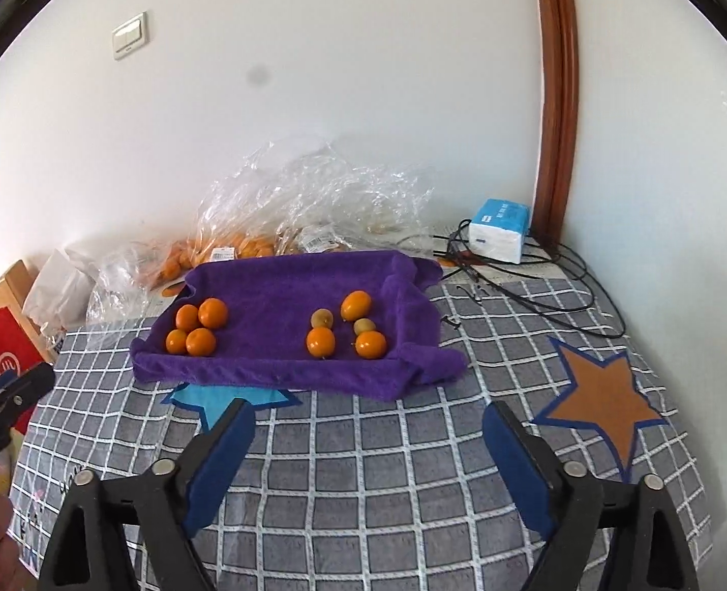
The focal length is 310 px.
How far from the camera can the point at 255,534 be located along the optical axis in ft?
0.619

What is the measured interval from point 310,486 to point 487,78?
0.666 meters

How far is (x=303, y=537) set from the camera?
0.188m

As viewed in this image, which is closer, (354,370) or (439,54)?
(354,370)

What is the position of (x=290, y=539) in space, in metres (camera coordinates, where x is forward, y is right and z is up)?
(0.187, -0.060, -0.190)

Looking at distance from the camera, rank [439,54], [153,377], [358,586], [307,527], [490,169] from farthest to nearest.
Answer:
[490,169] > [439,54] > [153,377] > [307,527] > [358,586]

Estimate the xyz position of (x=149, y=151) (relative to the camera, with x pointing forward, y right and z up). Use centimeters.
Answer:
(47.9, -43.3, 30.2)

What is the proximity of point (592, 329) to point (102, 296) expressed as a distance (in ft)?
2.588

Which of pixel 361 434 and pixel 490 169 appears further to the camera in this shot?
pixel 490 169

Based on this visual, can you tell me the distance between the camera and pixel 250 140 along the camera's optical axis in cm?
50.2

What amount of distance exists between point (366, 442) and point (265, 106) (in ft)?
1.790

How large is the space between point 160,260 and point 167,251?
0.029m

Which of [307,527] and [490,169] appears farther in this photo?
[490,169]

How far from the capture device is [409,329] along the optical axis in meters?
0.326

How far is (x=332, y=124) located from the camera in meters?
0.498

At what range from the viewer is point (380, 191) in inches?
18.60

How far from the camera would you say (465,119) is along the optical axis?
19.49 inches

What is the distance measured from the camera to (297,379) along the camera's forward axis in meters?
0.304

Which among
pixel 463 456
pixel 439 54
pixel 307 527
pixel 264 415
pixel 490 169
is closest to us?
pixel 307 527

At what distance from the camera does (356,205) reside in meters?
0.515

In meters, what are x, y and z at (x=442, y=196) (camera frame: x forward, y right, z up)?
(0.582, 0.154, 0.197)

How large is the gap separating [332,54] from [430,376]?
0.525 meters

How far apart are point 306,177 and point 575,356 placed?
49.5 centimetres
